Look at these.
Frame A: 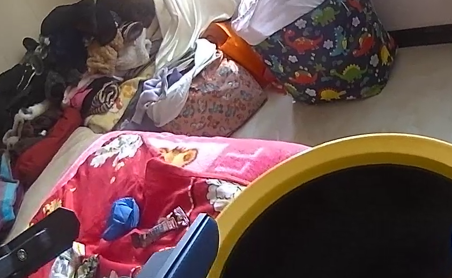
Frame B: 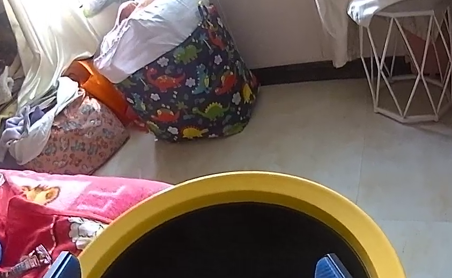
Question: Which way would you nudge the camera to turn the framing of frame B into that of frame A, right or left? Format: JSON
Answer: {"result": "left"}

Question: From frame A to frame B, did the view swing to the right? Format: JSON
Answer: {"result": "yes"}

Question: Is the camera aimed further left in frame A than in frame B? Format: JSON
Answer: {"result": "yes"}

